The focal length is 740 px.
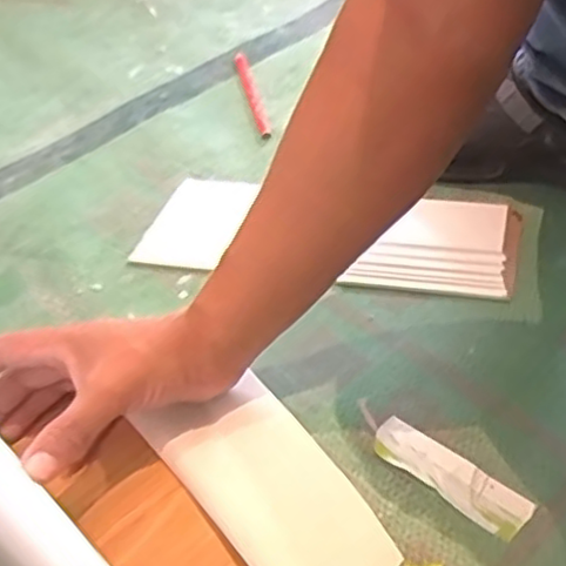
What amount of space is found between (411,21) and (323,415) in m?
0.259

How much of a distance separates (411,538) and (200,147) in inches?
17.91

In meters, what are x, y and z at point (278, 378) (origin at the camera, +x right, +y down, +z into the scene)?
(0.000, 0.067, 0.527)

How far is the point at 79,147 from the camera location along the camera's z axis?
0.771 m

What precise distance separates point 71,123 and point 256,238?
41.9 centimetres

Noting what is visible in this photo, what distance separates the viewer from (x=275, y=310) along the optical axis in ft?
1.542

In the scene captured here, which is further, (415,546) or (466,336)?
(466,336)

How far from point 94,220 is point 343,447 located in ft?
1.085

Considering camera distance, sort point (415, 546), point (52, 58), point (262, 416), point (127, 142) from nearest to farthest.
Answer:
1. point (415, 546)
2. point (262, 416)
3. point (127, 142)
4. point (52, 58)

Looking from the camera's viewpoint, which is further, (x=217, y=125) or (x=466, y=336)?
(x=217, y=125)

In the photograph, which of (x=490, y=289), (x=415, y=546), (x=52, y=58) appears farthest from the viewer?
(x=52, y=58)

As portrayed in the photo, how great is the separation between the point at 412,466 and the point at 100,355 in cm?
20.0

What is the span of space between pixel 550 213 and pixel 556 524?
276mm

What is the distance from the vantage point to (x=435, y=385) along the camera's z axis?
1.627 ft

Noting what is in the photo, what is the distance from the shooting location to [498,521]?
0.422 meters

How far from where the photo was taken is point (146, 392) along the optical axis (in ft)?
1.518

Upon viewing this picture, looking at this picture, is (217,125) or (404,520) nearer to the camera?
(404,520)

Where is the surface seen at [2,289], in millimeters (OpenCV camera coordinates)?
(-212, 6, 635)

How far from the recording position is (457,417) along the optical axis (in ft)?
1.563

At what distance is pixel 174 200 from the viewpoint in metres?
0.675

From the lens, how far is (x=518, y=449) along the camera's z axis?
17.79 inches

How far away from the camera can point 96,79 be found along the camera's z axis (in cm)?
85.5

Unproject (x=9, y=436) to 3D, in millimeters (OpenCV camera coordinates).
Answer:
(-173, 101, 528)
